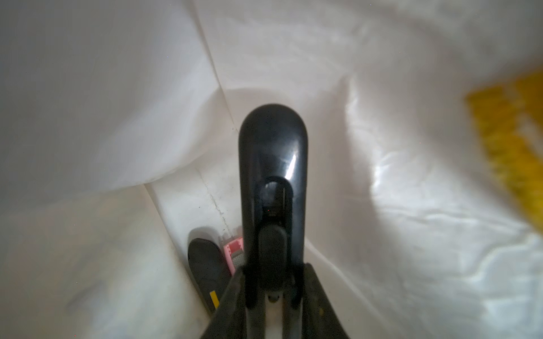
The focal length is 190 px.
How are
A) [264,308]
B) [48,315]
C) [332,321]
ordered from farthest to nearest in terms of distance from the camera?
[48,315], [264,308], [332,321]

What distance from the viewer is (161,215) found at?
218 mm

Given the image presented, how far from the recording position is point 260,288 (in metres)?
0.081

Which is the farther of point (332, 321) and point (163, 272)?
point (163, 272)

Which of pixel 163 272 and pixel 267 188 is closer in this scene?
pixel 267 188

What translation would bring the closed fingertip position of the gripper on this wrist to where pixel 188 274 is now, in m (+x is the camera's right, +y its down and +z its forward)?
(-0.090, 0.062, 0.115)

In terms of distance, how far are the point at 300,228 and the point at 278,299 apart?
3.1 centimetres

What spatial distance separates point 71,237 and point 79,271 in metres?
0.035

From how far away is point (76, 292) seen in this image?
0.194 meters

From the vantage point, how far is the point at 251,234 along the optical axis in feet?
0.262

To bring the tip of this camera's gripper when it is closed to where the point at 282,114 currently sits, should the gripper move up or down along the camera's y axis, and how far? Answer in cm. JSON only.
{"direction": "up", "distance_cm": 7.0}

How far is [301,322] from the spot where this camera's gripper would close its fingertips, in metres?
0.023

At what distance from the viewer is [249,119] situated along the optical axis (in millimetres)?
77

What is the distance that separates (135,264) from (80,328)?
0.228 ft

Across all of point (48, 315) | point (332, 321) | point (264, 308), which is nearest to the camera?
point (332, 321)

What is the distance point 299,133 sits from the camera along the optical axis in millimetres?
76

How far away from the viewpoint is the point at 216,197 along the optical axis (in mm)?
228

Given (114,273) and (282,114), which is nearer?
(282,114)

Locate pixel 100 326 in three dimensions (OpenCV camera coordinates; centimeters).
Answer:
(-17.1, 15.2, 19.2)

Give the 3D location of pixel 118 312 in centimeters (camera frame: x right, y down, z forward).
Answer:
(-15.6, 14.1, 19.6)

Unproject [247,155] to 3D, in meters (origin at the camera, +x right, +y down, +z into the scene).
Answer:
(-0.009, -0.004, 0.076)

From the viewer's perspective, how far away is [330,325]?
60mm

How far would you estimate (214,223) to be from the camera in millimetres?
222

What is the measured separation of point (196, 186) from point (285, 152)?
182 mm

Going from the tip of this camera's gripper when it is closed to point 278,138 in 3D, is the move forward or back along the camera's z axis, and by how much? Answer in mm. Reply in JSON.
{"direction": "back", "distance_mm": 21}

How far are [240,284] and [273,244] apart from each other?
22 mm

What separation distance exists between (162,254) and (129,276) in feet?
0.122
